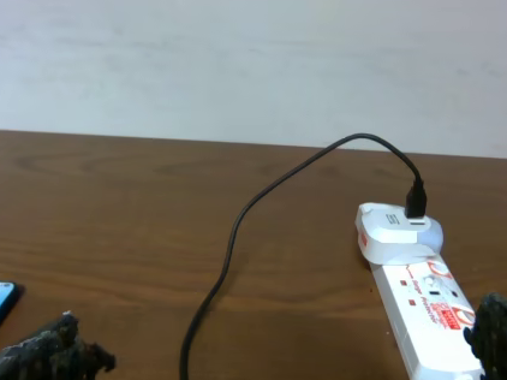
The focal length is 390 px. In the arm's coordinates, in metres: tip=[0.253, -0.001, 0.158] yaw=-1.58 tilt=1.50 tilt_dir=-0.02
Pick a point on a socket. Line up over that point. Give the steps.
Socket: at (425, 303)
Spot straight below the gripper: below the image
Error right in the image ~ 0.136 m
Error up in the image ~ 0.164 m
Image right, in the arm's axes = (cos(yaw), sin(yaw)) = (cos(-1.58), sin(-1.58)) = (-0.009, -1.000)
Image up, in the arm's axes = (-sin(yaw), cos(yaw)) = (1.000, -0.009)
Move = error right * image right + error up * image up = 0.136 * (-0.009, -1.000) + 0.164 * (1.000, -0.009) = (0.163, -0.137) m
Target = tip + move = (0.253, -0.001) + (0.163, -0.137) = (0.416, -0.138) m
Distance to move = sqrt(0.163**2 + (-0.137)**2) = 0.213 m
Already lined up (within 0.02 m)? 0.213 >= 0.02, so no
